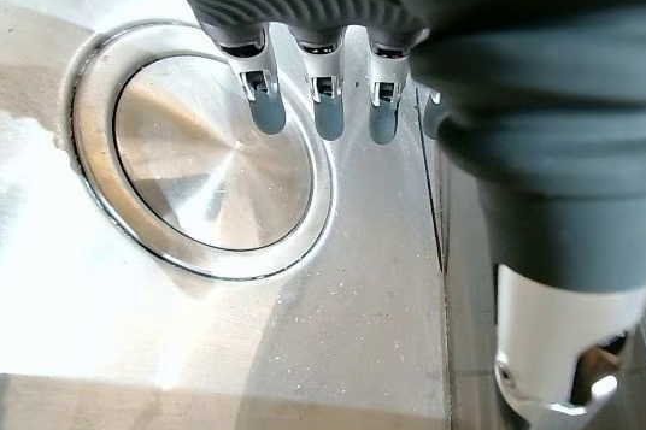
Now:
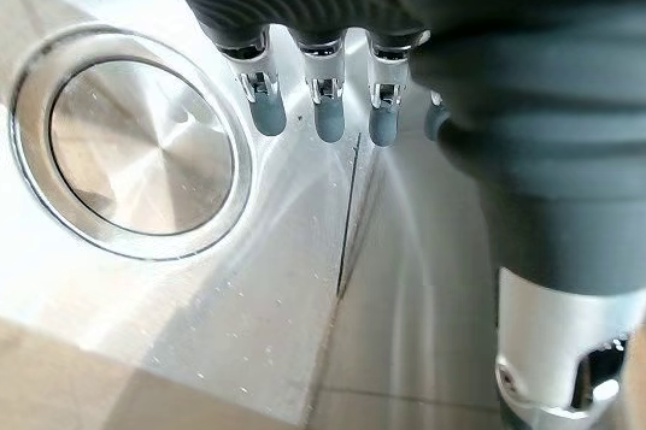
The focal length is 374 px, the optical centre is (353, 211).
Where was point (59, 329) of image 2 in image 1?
[194, 379]
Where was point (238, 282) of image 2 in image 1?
[348, 280]
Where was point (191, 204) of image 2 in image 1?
[281, 206]
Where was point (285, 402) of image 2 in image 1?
[426, 397]
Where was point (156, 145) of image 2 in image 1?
[230, 149]
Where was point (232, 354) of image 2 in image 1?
[364, 360]
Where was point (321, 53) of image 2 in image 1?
on the gripper
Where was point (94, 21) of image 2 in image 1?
[130, 19]
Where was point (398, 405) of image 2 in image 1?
hidden
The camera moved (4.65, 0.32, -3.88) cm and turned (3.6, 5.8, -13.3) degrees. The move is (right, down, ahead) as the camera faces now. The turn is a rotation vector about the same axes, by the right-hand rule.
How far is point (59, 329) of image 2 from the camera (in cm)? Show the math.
In image 1: (194, 379)
Lens distortion: small
With the camera's turn undone = (194, 379) rotated by (-3.6, -5.8, 13.3) degrees = (101, 369)
Disparity in x = 101 - 59 = 42 px
Pixels from centre = 101 - 353 = -252 px
Depth = (focal length * move right - pixels from centre * move ahead) / disparity = (374 * 4.65 - (-252) * (-3.88)) / 42 = (1739.1 - 977.76) / 42 = 761.34 / 42 = 18.1 cm
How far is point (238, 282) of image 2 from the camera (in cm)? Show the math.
In image 1: (348, 280)
Lens distortion: small
With the camera's turn undone = (348, 280) rotated by (-3.6, -5.8, 13.3) degrees = (291, 298)
Disparity in x = 291 - 238 = 53 px
Pixels from centre = 291 - 353 = -62 px
Depth = (focal length * move right - pixels from centre * move ahead) / disparity = (374 * 4.65 - (-62) * (-3.88)) / 53 = (1739.1 - 240.56) / 53 = 1498.54 / 53 = 28.3 cm
